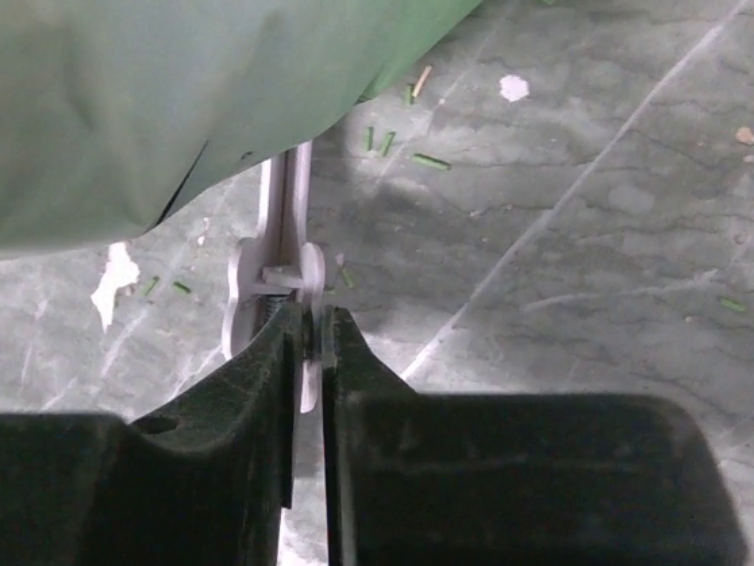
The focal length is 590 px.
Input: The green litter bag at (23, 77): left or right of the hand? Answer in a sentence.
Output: From the hand's current position, the green litter bag at (23, 77) is to the left.
